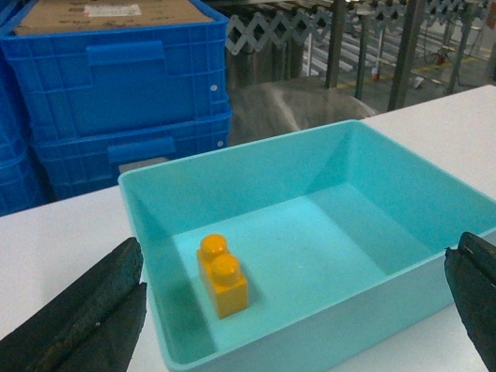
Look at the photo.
The sideways correction needed to align the end effector with the yellow-orange brick at pixel x=223, y=273 is 49 mm to the left.
To be in line with the blue box at pixel x=334, y=233, the fingertips should slide 77 mm to the right.
Along the gripper's pointing direction, the blue box at pixel x=334, y=233 lies ahead of the fingertips by 288 mm.
To point right at the yellow-orange brick at pixel x=223, y=273, the image-frame shift for the gripper is down.
